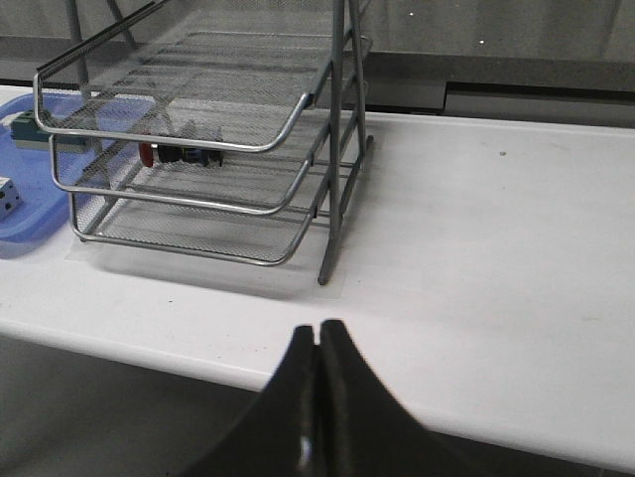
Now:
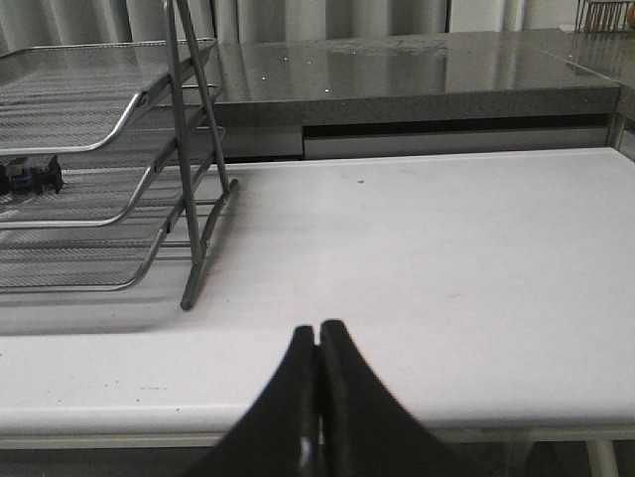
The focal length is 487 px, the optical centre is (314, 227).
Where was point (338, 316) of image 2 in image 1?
[463, 321]
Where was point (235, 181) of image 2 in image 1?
[371, 137]
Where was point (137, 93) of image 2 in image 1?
[303, 95]
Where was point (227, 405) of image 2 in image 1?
hidden
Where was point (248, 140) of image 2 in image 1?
[388, 90]
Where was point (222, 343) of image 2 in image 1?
[354, 327]
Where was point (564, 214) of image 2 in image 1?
out of view
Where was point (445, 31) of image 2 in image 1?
out of view
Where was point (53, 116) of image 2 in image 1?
[219, 89]
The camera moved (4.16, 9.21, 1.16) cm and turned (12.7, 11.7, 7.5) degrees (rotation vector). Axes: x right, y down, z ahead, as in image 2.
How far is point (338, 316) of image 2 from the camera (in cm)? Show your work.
Same point in image 1: (463, 321)
Lens distortion: small
Without the rotation = (463, 321) rotated by (-12.7, -11.7, -7.5) degrees = (383, 418)
Disparity in y = 418 - 316 = 102 px
Pixels from centre = 418 - 227 = 191 px
Depth = (focal length · move down - pixels from centre · move ahead) / disparity = (487 · 9.21 - 191 · 1.16) / 102 = (4485.27 - 221.56) / 102 = 4263.71 / 102 = 41.8 cm
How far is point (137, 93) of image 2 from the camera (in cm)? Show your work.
Same point in image 1: (303, 95)
Lens distortion: small
Without the rotation = (303, 95) rotated by (-12.7, -11.7, -7.5) degrees = (193, 213)
Disparity in y = 213 - 93 = 120 px
Pixels from centre = 213 - 227 = -14 px
Depth = (focal length · move down - pixels from centre · move ahead) / disparity = (487 · 9.21 - (-14) · 1.16) / 120 = (4485.27 - (-16.24)) / 120 = 4501.51 / 120 = 37.5 cm
